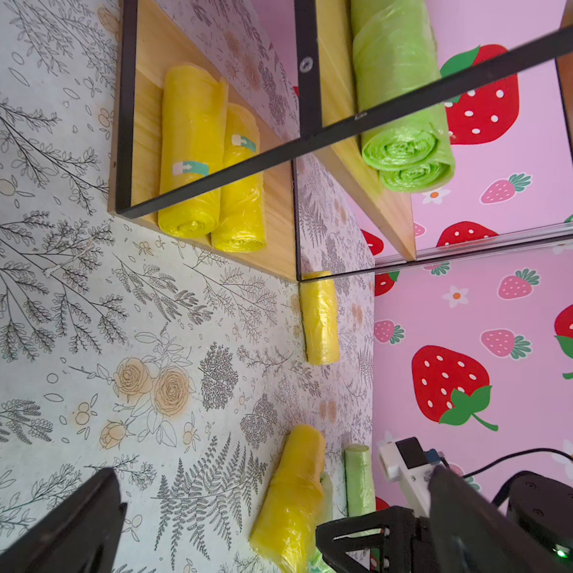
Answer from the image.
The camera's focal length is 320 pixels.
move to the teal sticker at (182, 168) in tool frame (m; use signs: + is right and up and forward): -0.076, 0.059, 0.202
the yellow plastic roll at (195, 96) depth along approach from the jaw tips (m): 0.243
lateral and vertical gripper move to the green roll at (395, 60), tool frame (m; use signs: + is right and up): 0.069, 0.120
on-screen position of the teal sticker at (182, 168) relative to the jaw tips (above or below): above
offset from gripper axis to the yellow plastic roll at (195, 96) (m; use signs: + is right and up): -0.071, 0.107
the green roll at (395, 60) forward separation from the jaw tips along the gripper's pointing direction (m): 0.171
